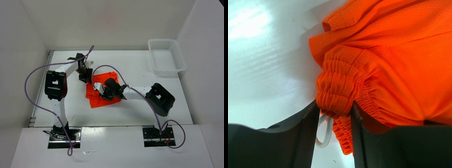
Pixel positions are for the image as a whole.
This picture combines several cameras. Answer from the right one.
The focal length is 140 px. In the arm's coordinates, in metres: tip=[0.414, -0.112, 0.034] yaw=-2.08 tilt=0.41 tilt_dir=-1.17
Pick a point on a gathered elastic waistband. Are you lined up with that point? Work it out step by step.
Gathered elastic waistband: pixel (337, 94)
Going straight down, the gripper lands at: (334, 100)
Offset right in the picture ≈ 0.000 m
Offset up in the picture ≈ 0.017 m
Picture right, in the arm's axes = (cos(yaw), sin(yaw)) = (cos(-2.08), sin(-2.08)) = (-0.487, -0.873)
Picture up, in the arm's axes = (-sin(yaw), cos(yaw)) = (0.873, -0.487)
Move = offset right * picture right + offset up * picture up = 0.000 * (-0.487, -0.873) + 0.017 * (0.873, -0.487) = (0.015, -0.008) m
Target = tip + move = (0.414, -0.112) + (0.015, -0.008) = (0.429, -0.120) m
Length of the move = sqrt(0.015^2 + (-0.008)^2) = 0.017 m
Lined up (within 0.02 m)? 0.017 < 0.02, so yes
